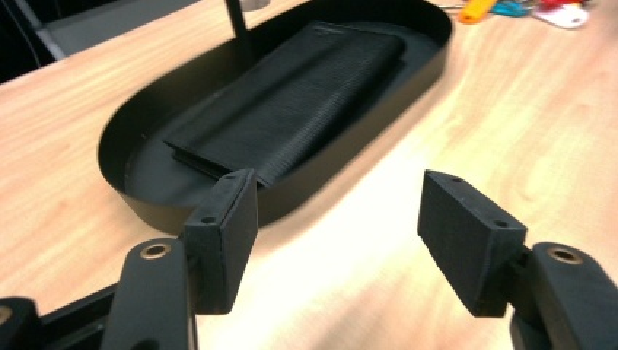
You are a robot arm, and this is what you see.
**Which one is less deep in the scene, the surface at [545, 257] or the surface at [44, 91]? Reply in plain English.**
Comparing how far the surface at [545, 257] and the surface at [44, 91] are from the camera, the nearer is the surface at [545, 257].

**What is the direct line distance between the surface at [544, 121] and the surface at [319, 239]? Reply in plain English.**
Between the surface at [544, 121] and the surface at [319, 239], the distance is 17.2 centimeters.

**As seen in the photo, which lies farther from the camera: the surface at [284, 201] or the surface at [239, 130]? Reply in plain English.**
Looking at the surface at [284, 201] and the surface at [239, 130], the one further back is the surface at [239, 130].

**Report the point-to-point distance between the surface at [239, 130] and the surface at [284, 201]. Reply in plain English.**
The distance from the surface at [239, 130] to the surface at [284, 201] is 6.1 centimeters.

